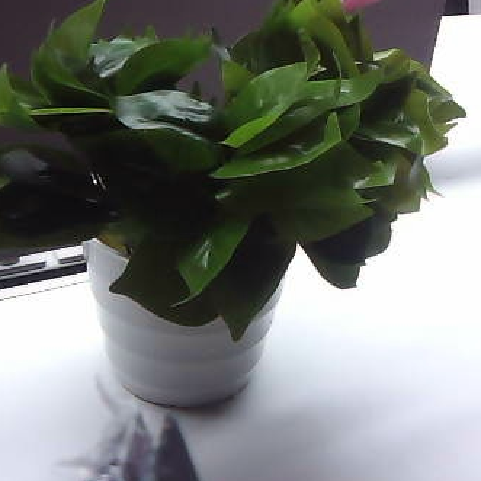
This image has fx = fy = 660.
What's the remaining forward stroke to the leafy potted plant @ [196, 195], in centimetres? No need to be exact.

Close to 21 centimetres.

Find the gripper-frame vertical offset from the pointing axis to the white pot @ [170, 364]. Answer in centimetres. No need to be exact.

It's 25 centimetres down.

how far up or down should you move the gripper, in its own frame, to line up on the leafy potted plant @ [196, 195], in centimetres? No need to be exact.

The gripper should go 9 centimetres down.

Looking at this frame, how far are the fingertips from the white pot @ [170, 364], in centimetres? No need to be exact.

Close to 37 centimetres.

